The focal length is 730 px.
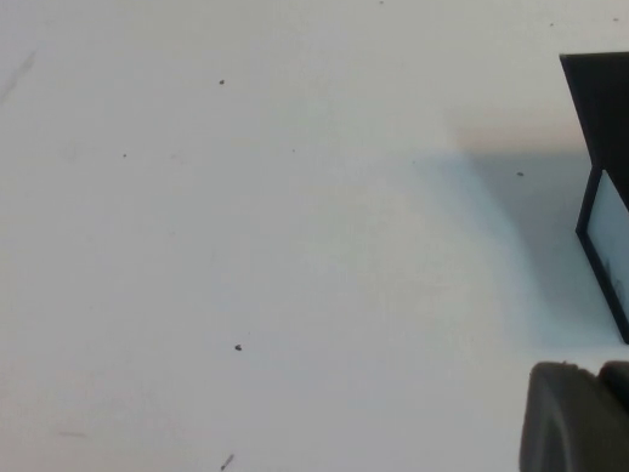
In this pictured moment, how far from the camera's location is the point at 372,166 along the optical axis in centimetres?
41.7

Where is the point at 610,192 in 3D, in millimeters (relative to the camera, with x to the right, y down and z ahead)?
(124, -18, 313)

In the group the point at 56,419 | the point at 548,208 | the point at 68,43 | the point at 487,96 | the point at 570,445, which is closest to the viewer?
the point at 570,445

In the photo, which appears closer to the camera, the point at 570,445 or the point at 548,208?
the point at 570,445

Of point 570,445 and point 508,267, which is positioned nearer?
point 570,445

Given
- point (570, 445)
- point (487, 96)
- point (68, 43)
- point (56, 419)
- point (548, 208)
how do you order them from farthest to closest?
point (68, 43), point (487, 96), point (548, 208), point (56, 419), point (570, 445)

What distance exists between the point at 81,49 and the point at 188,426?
368 millimetres

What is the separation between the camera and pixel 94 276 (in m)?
0.369

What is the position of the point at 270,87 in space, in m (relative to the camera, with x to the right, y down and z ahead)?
(-0.030, -0.099, 0.494)

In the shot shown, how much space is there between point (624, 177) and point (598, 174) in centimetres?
1.8

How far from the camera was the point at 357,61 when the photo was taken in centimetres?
51.0

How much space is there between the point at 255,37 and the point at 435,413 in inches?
13.86

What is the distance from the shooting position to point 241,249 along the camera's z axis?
375mm

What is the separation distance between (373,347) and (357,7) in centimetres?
33.8

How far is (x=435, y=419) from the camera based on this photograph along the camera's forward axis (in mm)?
289

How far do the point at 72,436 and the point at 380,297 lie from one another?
0.147 m

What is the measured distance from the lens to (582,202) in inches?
13.78

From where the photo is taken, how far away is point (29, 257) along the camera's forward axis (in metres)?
0.384

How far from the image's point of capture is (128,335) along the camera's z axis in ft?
1.106

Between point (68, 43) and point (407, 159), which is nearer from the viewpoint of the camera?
point (407, 159)

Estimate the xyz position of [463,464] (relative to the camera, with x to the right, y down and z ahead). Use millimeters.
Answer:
(56, 86, 274)

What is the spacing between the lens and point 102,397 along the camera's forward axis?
31.1cm

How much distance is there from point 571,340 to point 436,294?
0.061m
